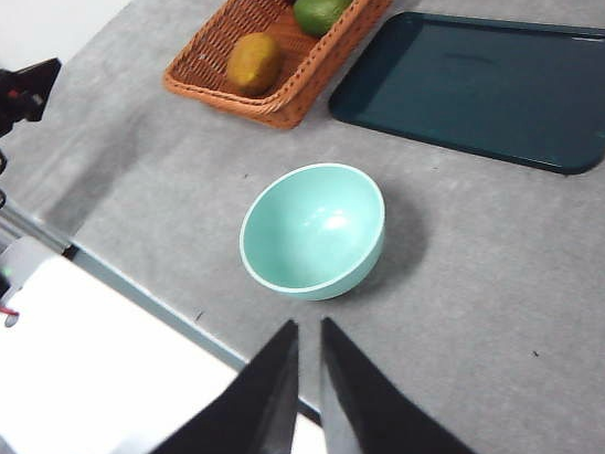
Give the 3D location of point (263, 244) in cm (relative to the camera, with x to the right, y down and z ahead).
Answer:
(-3.4, 1.5, 43.1)

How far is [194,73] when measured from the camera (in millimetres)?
596

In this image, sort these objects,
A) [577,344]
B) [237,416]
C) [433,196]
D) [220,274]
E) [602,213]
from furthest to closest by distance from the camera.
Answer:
[220,274], [433,196], [602,213], [577,344], [237,416]

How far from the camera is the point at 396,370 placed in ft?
1.186

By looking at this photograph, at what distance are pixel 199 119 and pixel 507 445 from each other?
0.472 m

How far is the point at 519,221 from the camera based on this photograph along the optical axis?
38.9 centimetres

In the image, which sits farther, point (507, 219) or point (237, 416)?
point (507, 219)

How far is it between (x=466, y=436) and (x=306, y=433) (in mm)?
110

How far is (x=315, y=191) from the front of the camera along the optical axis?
17.01 inches

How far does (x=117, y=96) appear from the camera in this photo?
0.704 metres

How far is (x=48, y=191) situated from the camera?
2.090 feet

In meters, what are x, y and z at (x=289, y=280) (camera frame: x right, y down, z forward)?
(-0.011, 0.044, 0.418)

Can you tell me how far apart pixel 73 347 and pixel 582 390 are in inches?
16.82

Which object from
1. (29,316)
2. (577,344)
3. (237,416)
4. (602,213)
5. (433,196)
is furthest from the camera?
(29,316)

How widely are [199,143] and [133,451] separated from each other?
331 millimetres

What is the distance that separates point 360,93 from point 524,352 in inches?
12.17

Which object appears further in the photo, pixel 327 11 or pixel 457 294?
pixel 327 11

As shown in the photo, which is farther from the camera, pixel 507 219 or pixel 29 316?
pixel 29 316

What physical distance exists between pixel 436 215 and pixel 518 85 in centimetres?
15.2

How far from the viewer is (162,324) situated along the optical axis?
1.513 feet

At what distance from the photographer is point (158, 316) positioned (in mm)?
471

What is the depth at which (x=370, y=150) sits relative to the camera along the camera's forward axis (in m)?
0.483

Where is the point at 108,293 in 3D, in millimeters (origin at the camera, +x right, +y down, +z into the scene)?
(-194, 66, 504)
